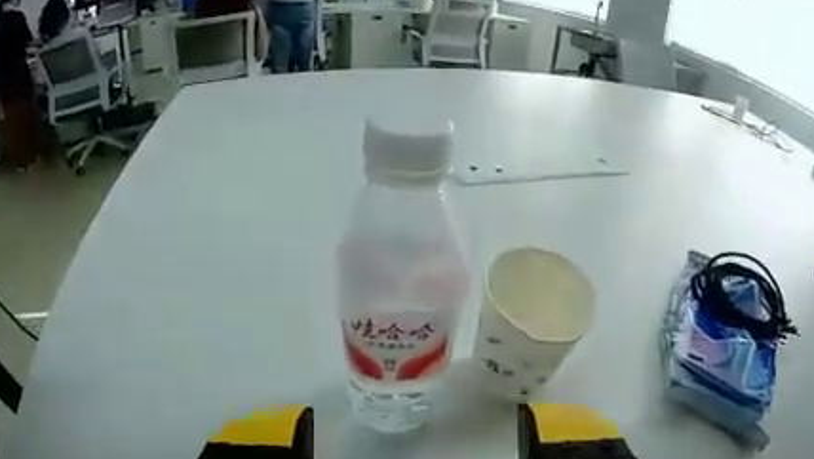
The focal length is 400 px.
Horizontal centring requires the paper cup @ (x=539, y=303) to move toward the left.
With the paper cup @ (x=539, y=303) as reference, camera depth of the bottle @ (x=402, y=269): closer.
The paper cup @ (x=539, y=303) is placed, relative to the bottle @ (x=402, y=269), to the right in this shot.
